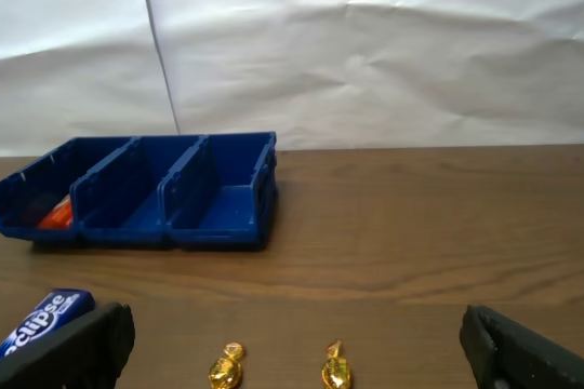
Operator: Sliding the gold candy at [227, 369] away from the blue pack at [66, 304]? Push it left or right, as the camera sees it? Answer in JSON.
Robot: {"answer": "right"}
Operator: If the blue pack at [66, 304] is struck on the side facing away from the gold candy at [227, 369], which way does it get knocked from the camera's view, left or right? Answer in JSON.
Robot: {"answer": "right"}
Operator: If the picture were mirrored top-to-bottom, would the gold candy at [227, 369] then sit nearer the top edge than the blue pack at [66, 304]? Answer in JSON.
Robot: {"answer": "yes"}
